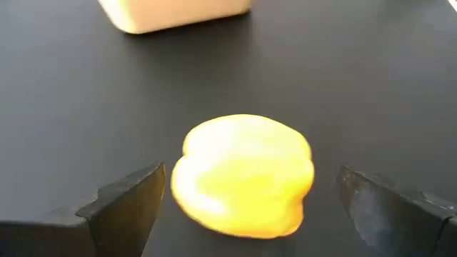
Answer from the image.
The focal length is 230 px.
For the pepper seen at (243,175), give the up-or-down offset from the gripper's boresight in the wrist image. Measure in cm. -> Just 0.3cm down.
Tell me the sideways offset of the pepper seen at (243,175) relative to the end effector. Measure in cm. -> It comes to 0.4cm left.
